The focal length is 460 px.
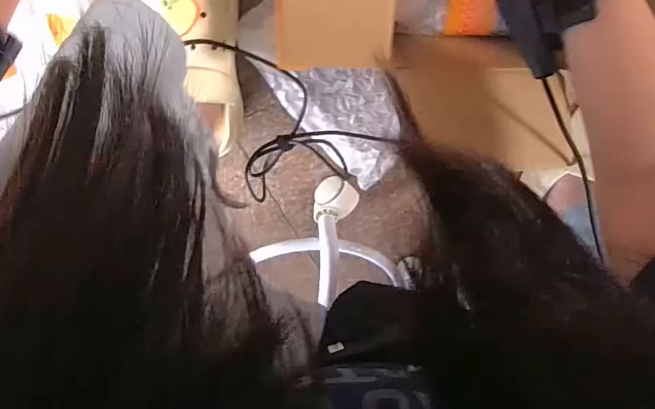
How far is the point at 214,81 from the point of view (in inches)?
16.52

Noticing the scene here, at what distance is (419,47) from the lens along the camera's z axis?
36.9 cm

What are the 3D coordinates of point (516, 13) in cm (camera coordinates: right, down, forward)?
(13.8, -12.7, 28.6)

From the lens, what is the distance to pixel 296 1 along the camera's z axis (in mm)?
303

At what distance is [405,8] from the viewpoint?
37.0 cm

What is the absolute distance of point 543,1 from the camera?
0.860 feet

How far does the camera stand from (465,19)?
388 mm

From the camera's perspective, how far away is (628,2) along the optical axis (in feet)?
0.695

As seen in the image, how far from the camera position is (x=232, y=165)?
23.66 inches

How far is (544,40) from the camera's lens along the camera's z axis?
27.7 centimetres

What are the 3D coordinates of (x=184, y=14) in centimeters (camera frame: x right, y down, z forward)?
(-13.1, -17.3, 38.0)

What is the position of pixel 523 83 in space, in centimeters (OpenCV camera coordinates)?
(16.8, -9.3, 35.3)
